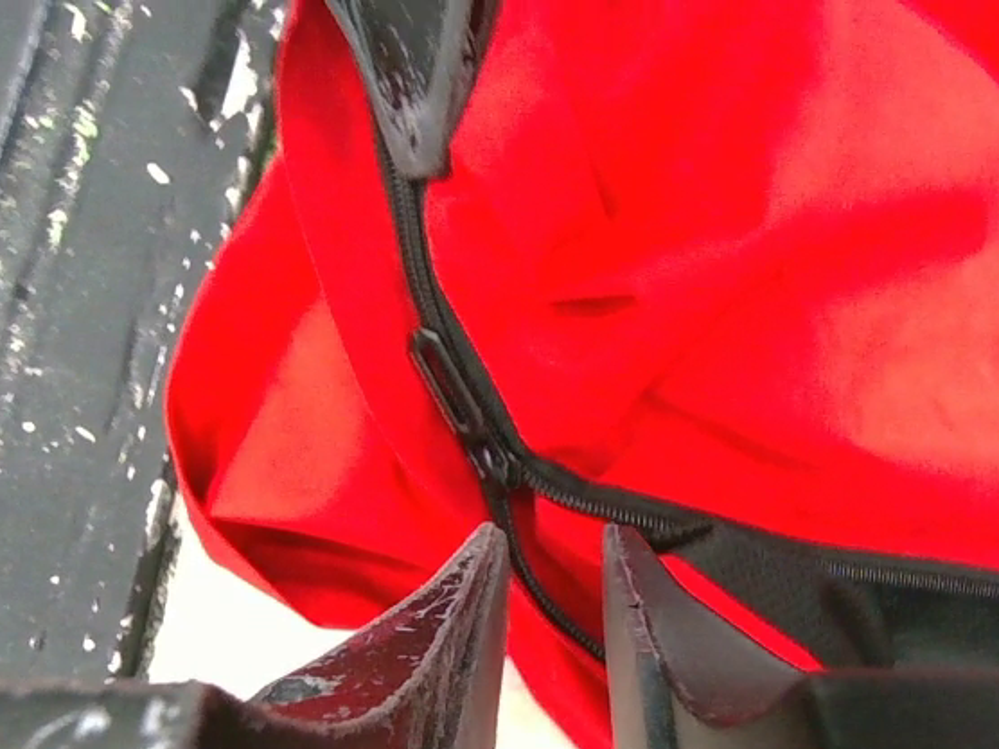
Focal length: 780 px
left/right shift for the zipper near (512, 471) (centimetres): left by 1.0
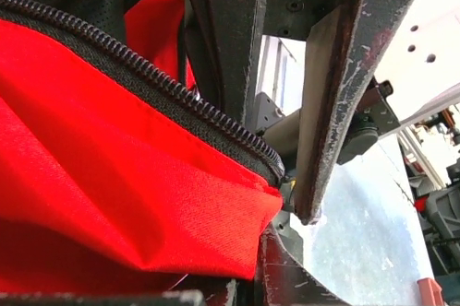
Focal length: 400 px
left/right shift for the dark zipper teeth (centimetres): left by 5.2
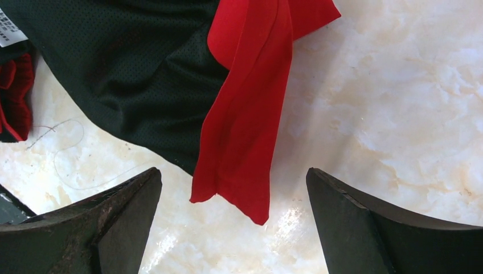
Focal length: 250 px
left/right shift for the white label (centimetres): left by 17.9
